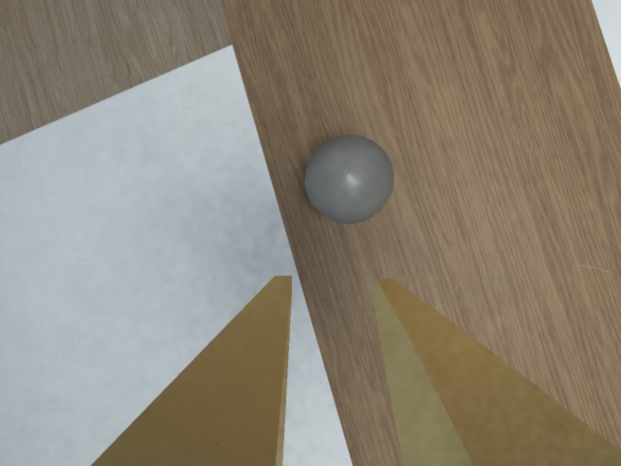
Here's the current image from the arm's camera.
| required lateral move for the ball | right |
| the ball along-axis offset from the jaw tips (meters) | 0.141 |
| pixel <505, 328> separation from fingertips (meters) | 0.240 |
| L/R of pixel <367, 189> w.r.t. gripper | right |
